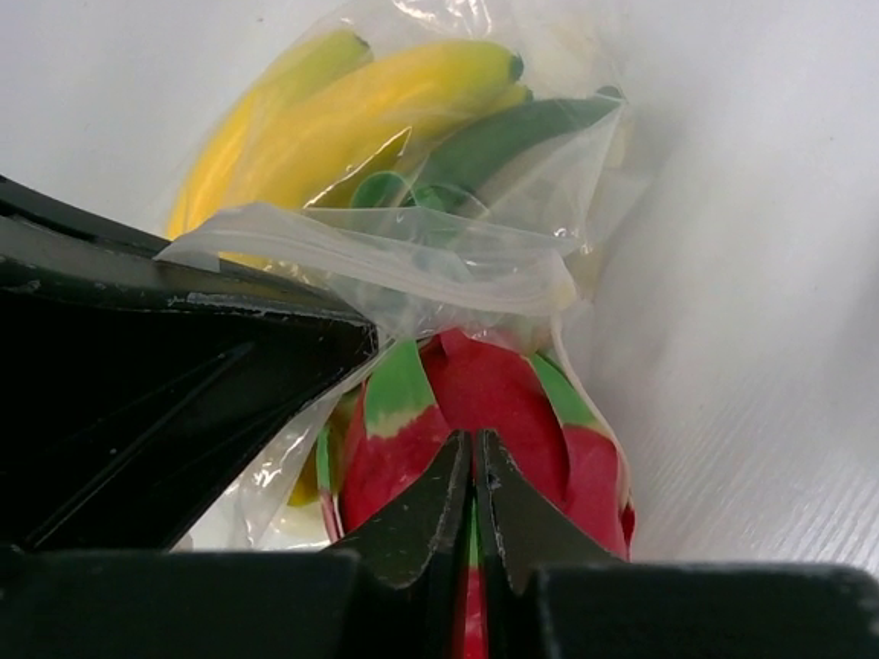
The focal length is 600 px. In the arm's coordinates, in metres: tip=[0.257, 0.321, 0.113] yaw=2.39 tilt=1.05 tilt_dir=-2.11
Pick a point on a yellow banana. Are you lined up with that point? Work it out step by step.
Yellow banana: at (412, 96)
Where the gripper would land if it went straight down: (557, 442)
Offset right in the image ≈ -0.034 m
Offset up in the image ≈ 0.117 m
Image right, in the arm's axes = (cos(yaw), sin(yaw)) = (cos(2.39), sin(2.39)) = (-0.731, 0.683)
Image up, in the arm's axes = (-sin(yaw), cos(yaw)) = (-0.683, -0.731)
Move = offset right · image right + offset up · image up = -0.034 · (-0.731, 0.683) + 0.117 · (-0.683, -0.731) = (-0.055, -0.109) m
Goal = tip + move = (0.257, 0.321) + (-0.055, -0.109) = (0.202, 0.212) m
Length of the move = √((-0.055)² + (-0.109)²) = 0.122 m
Lined up (within 0.02 m)? 0.122 ≥ 0.02, so no
